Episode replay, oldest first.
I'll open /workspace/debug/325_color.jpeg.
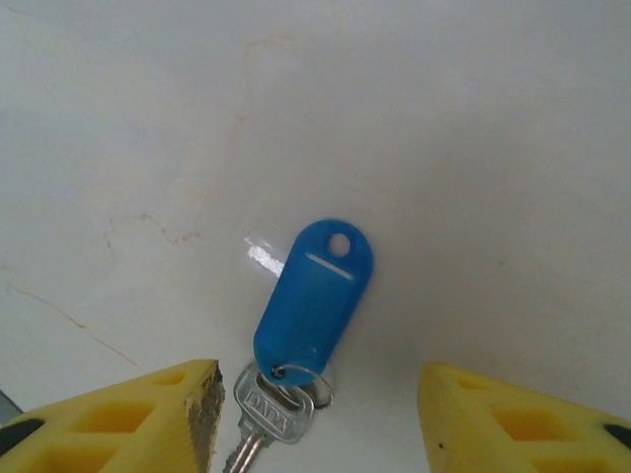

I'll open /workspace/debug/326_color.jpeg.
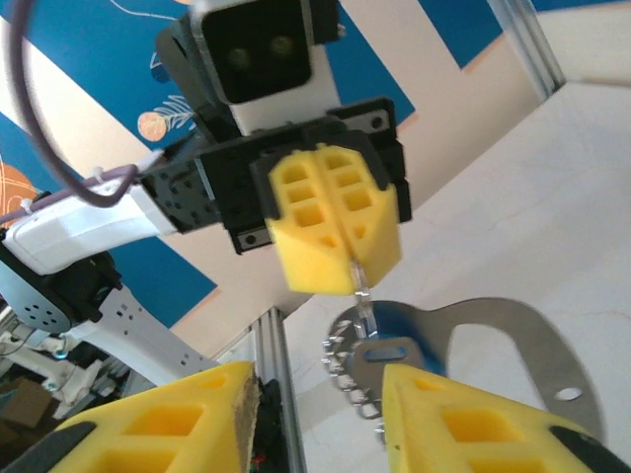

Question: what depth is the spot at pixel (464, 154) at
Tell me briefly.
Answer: Roughly 0.813 m.

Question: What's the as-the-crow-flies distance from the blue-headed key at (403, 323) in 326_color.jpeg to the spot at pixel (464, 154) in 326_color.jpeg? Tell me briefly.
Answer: Best guess: 0.748 m.

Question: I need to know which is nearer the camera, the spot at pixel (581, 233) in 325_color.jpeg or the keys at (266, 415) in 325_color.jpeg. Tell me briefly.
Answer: Should be the spot at pixel (581, 233) in 325_color.jpeg.

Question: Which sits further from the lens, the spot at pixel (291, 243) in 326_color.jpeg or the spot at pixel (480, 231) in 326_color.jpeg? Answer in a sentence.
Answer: It's the spot at pixel (480, 231) in 326_color.jpeg.

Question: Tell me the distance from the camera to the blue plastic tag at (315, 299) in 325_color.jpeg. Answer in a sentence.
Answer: I'd say 0.100 m.

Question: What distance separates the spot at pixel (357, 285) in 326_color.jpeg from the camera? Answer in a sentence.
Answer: I'd estimate 0.136 m.

